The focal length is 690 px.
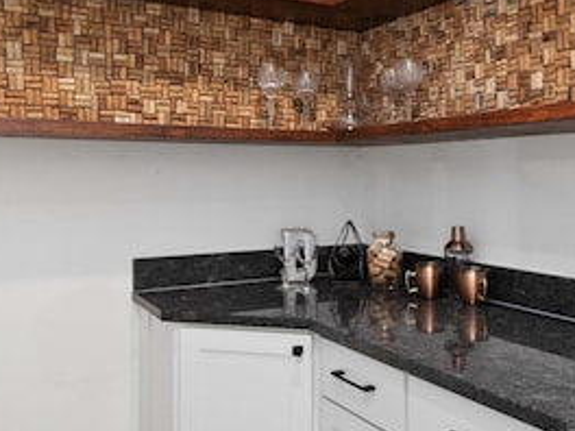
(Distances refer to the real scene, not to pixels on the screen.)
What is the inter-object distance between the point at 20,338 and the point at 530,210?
5.03 ft

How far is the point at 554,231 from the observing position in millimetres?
1835

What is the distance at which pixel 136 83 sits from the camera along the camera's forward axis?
7.33 feet

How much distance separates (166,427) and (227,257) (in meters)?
0.63

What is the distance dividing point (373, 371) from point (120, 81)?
124 centimetres

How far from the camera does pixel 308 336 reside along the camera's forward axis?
5.92 ft

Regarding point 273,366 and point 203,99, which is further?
point 203,99

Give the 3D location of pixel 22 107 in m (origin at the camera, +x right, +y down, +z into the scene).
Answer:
(-0.76, -0.32, 2.09)

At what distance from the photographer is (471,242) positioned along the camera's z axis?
212 cm

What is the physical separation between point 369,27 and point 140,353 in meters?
1.40

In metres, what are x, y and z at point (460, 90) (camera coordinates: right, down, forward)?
(0.55, -0.39, 2.12)

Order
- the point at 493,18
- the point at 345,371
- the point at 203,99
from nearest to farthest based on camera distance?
the point at 345,371
the point at 493,18
the point at 203,99

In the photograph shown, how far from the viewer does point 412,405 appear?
4.74 ft

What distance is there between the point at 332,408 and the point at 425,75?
1150 millimetres

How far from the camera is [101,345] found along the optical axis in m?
2.22

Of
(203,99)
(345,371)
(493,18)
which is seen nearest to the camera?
(345,371)

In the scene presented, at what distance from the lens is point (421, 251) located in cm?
235

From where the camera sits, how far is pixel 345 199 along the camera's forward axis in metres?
2.61

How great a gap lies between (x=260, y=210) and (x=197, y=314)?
2.14 feet

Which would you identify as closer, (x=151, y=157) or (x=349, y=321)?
(x=349, y=321)

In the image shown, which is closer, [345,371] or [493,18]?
[345,371]

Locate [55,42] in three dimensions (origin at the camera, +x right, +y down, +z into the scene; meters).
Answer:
(-0.69, -0.52, 2.13)

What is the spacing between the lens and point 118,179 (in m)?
2.23
